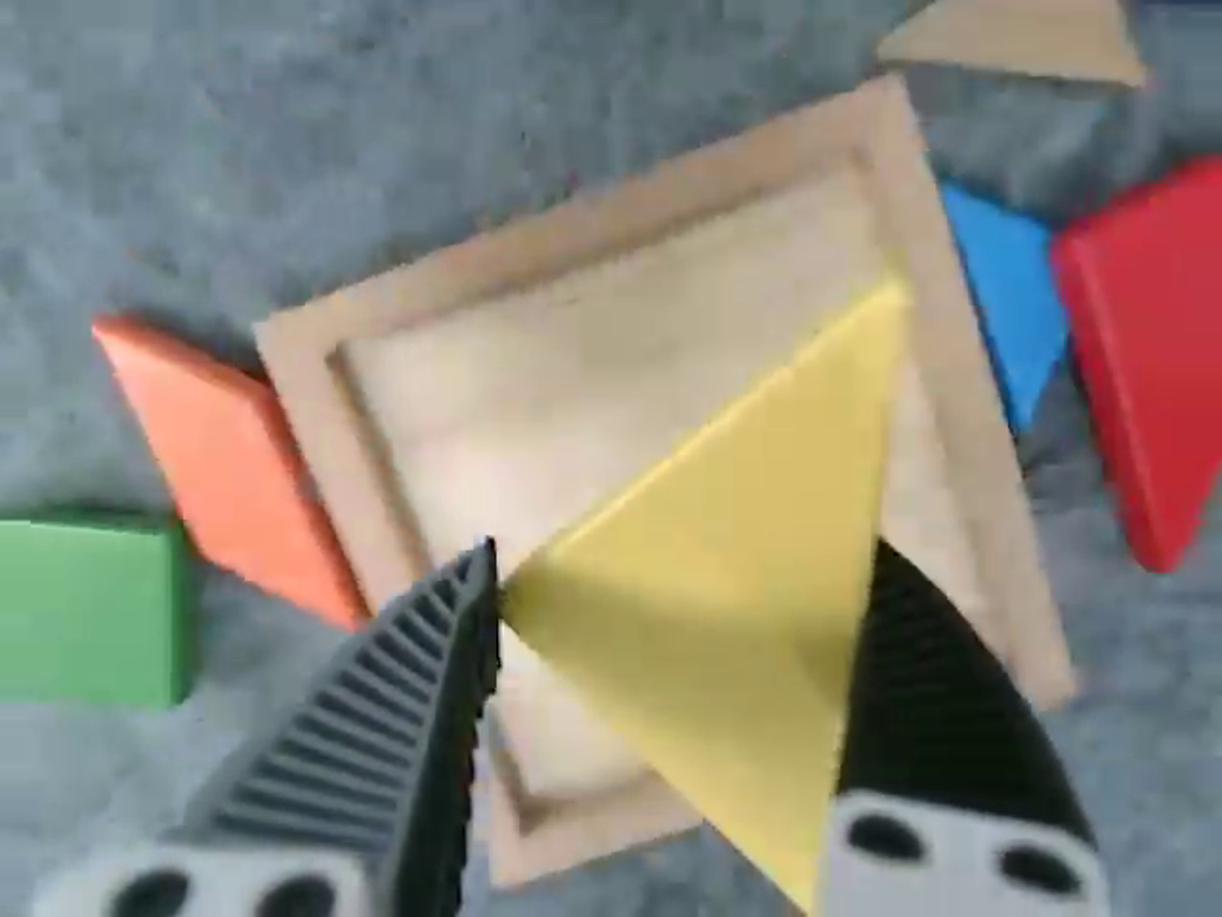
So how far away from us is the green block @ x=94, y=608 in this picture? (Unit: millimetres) 163 mm
